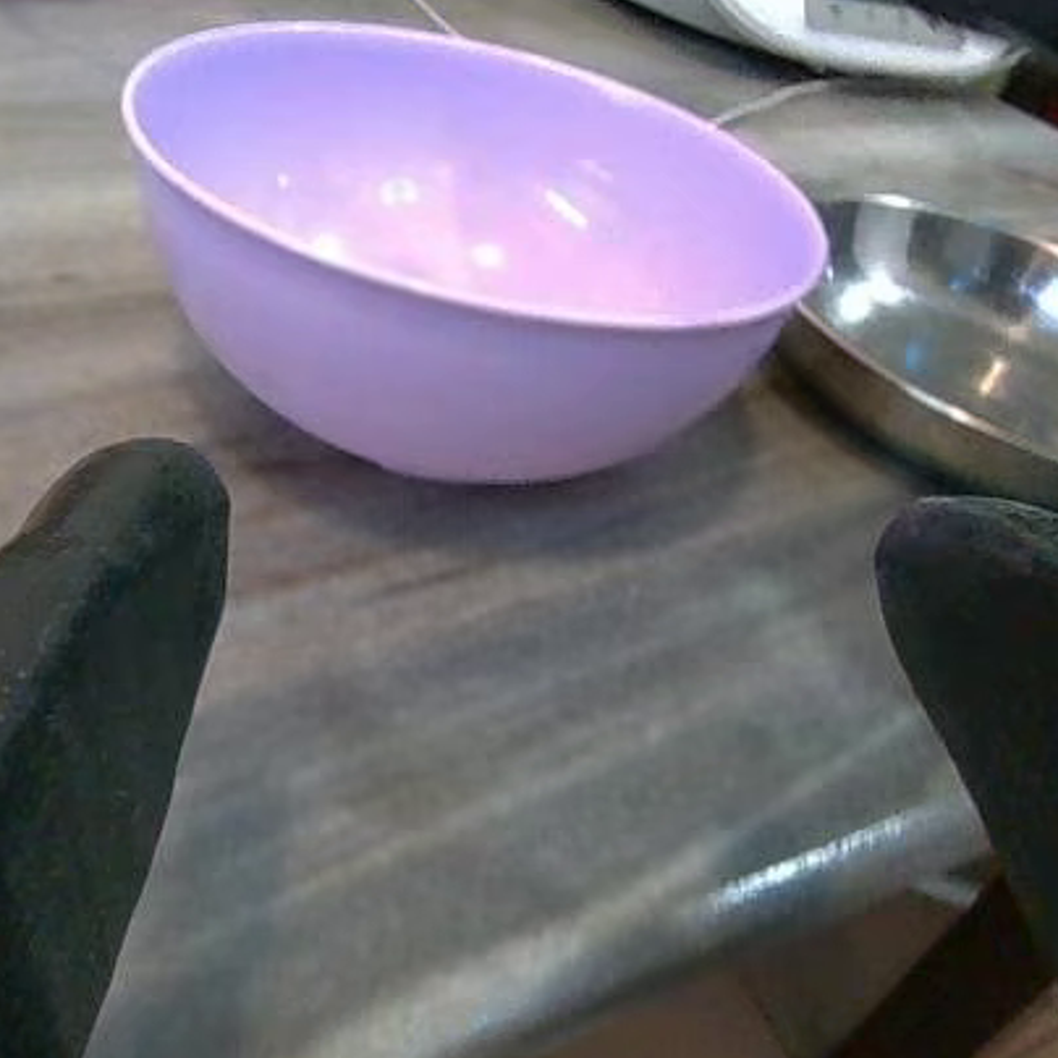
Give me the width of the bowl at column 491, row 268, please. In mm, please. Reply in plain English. 118 millimetres
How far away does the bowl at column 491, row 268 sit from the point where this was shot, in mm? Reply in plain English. I'd estimate 277 millimetres.
